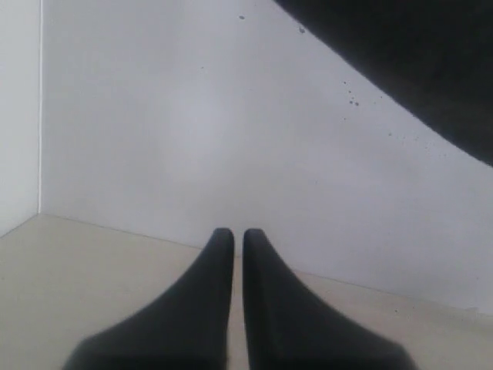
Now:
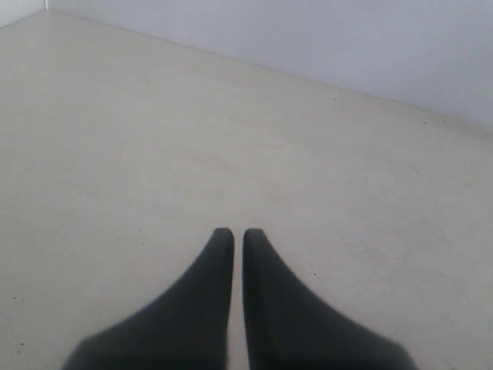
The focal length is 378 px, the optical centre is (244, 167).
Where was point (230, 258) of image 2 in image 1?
on the gripper
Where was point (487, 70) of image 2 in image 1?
[444, 263]
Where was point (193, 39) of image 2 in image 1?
[175, 238]
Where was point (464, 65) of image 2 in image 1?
[422, 259]
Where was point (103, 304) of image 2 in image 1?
out of view
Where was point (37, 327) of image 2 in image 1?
out of view
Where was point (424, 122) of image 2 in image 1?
[396, 314]
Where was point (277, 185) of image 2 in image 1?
out of view
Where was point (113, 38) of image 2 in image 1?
[101, 244]
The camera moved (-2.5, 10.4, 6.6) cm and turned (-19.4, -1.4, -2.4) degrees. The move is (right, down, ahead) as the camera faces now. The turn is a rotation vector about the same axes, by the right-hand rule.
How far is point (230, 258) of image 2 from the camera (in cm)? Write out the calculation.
Match in image 1: it moves with the camera, so can't triangulate
Depth ~ 9.2 cm
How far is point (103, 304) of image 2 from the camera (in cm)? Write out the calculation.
Match in image 1: out of view, so can't triangulate
Depth ~ 27.1 cm
